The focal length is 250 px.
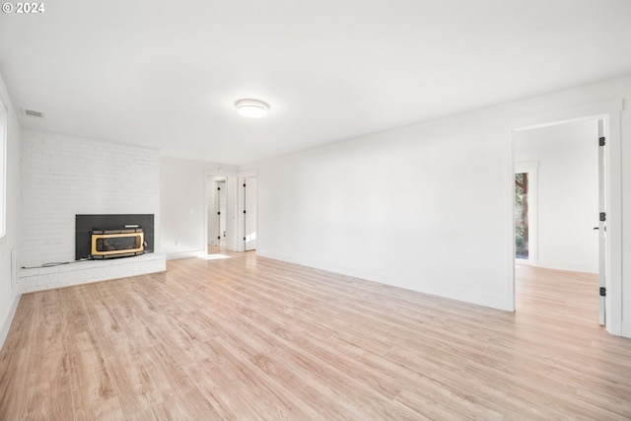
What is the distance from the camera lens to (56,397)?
1.62 m

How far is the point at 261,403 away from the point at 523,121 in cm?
384

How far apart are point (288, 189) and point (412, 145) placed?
302 centimetres

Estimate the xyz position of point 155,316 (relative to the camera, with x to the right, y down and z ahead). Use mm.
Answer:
(-1827, 1214, 2855)

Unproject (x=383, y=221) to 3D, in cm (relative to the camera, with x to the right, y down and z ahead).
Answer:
(114, 18, 424)

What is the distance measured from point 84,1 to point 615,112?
4.50m

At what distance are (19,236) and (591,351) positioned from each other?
701cm

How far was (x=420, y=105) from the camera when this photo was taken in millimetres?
3133

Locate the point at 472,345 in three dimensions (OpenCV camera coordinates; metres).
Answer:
(1.42, 1.22, 2.27)

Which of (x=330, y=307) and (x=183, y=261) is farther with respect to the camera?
(x=183, y=261)

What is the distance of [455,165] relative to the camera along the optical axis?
3.46m

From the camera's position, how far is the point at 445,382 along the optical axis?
1782 millimetres

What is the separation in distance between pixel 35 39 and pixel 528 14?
3505 millimetres

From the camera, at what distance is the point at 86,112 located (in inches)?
132

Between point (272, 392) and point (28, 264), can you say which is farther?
point (28, 264)

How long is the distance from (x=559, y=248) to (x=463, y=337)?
440cm

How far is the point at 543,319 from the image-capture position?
2.79m

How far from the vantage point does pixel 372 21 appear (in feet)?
5.58

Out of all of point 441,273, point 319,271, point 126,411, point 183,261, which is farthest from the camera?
point 183,261

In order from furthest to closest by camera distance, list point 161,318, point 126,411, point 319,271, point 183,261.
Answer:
1. point 183,261
2. point 319,271
3. point 161,318
4. point 126,411

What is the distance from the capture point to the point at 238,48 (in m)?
1.99

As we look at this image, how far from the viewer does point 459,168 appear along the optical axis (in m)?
3.42

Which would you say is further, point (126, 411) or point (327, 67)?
point (327, 67)
